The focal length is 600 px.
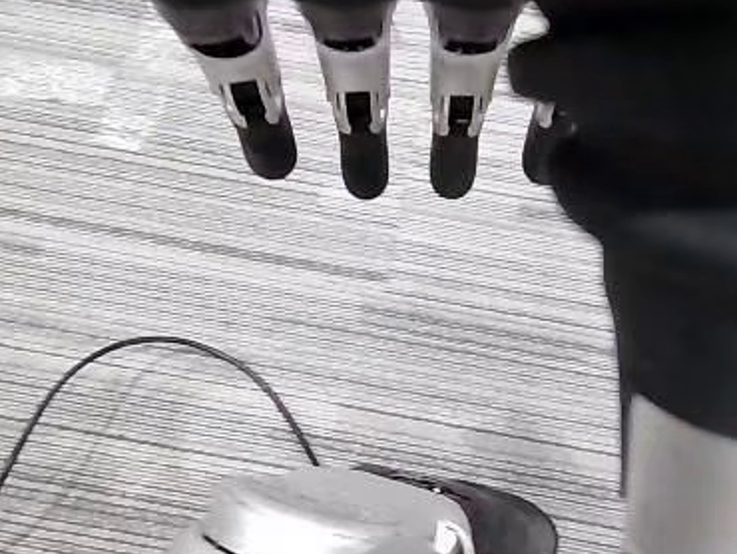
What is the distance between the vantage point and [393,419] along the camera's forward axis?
0.544 meters

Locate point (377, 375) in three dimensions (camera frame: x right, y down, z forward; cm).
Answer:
(0.9, 9.3, 56.1)

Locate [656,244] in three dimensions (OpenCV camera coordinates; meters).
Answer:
(0.031, -0.004, 0.063)

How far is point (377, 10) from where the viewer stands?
0.125 metres

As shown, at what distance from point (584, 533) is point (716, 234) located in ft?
1.679

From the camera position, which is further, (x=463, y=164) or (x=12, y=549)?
(x=12, y=549)

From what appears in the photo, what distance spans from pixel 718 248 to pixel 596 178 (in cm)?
1.6

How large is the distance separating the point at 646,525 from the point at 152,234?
0.618 m

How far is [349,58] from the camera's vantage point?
0.486ft

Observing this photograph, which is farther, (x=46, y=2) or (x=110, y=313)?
(x=46, y=2)

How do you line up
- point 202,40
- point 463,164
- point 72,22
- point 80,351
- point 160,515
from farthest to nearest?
1. point 72,22
2. point 80,351
3. point 160,515
4. point 463,164
5. point 202,40

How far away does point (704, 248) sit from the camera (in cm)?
6.0

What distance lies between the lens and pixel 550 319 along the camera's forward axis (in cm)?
56.3

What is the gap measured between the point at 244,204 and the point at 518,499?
1.300ft

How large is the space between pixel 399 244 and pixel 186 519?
0.321 metres

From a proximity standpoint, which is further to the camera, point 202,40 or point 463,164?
point 463,164

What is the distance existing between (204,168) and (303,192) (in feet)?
0.359

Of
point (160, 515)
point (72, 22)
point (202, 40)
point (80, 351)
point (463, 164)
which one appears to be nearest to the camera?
point (202, 40)

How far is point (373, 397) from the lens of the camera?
1.814 feet

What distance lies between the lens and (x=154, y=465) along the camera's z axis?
0.556m

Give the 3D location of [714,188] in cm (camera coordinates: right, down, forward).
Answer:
(3.5, -0.9, 5.8)

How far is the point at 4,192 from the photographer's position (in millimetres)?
675

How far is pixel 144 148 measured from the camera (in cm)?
67.9
